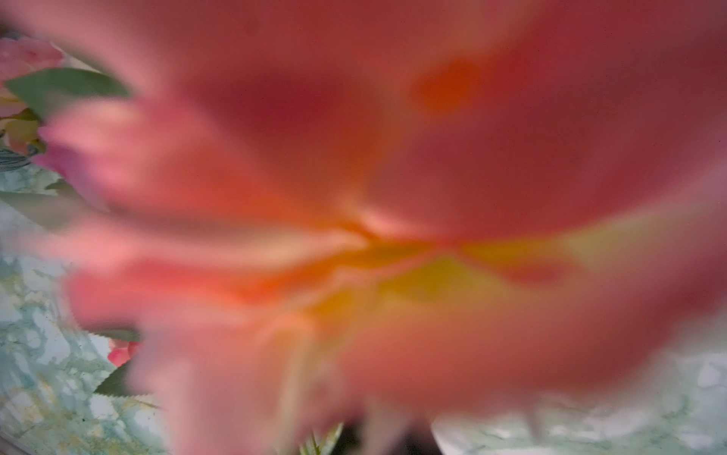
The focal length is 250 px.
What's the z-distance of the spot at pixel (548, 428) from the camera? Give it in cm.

18.8cm

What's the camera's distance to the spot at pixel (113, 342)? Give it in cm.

28.9cm

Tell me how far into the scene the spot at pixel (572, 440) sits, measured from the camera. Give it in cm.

18.5cm

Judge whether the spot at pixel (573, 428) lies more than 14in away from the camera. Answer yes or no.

no

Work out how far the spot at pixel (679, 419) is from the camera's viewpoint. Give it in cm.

16.6cm

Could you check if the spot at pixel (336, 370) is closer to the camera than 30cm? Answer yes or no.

yes

